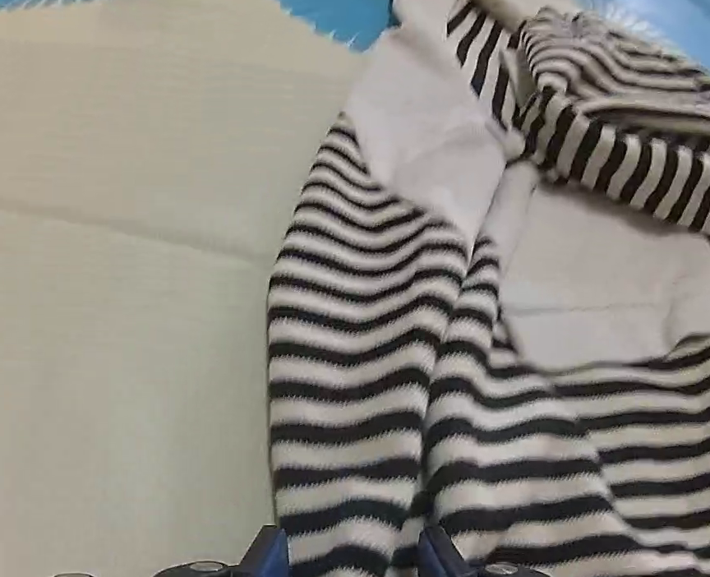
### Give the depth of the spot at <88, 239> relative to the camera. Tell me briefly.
Depth: 0.282m.

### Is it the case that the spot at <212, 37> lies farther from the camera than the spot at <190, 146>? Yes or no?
yes

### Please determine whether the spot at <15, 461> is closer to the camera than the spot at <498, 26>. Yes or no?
yes

